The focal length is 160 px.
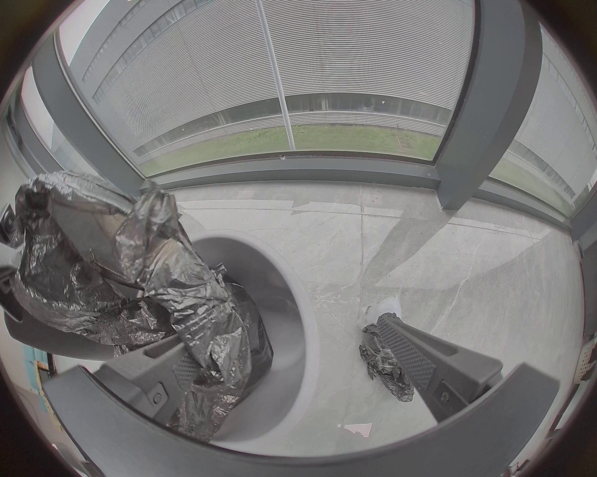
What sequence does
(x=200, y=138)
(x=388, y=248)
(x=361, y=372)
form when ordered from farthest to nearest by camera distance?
(x=200, y=138) → (x=388, y=248) → (x=361, y=372)

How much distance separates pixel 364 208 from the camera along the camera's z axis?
42.6 centimetres

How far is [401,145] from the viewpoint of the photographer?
40.0cm

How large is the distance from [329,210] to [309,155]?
0.206 metres

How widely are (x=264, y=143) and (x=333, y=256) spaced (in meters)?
0.429

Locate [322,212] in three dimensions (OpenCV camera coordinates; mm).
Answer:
(69, -73, 440)

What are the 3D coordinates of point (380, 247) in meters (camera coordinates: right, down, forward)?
(0.201, 0.021, 0.371)

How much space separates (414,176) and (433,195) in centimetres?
9.2

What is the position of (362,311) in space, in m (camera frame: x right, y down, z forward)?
(0.138, 0.155, 0.318)

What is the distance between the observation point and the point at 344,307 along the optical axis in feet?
1.076

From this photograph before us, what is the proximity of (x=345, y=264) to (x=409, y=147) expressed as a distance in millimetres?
416

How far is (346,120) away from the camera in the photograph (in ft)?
1.245

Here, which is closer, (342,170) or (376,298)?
(376,298)

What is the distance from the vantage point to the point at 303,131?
0.436 metres

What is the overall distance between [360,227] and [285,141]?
0.358m

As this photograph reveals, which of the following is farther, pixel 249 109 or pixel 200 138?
pixel 200 138

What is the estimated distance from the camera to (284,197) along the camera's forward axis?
0.487 m

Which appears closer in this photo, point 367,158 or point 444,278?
point 444,278

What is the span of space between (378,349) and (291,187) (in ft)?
1.550

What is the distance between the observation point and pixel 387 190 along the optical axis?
0.438 meters

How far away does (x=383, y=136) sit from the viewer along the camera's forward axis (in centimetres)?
39.5

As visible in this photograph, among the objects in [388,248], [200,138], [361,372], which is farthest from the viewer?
[200,138]

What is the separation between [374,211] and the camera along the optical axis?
0.416 m
